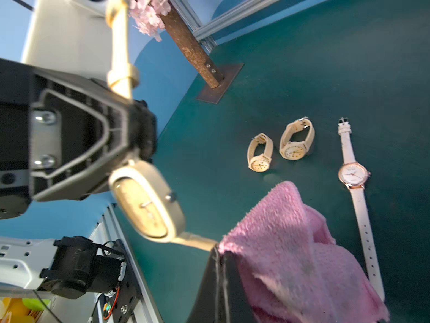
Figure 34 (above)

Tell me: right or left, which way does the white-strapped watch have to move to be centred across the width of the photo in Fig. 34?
left
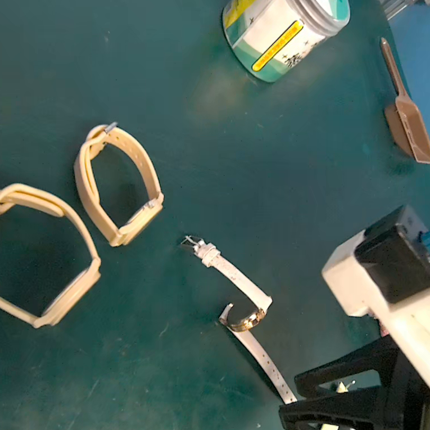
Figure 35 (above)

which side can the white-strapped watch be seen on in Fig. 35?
left
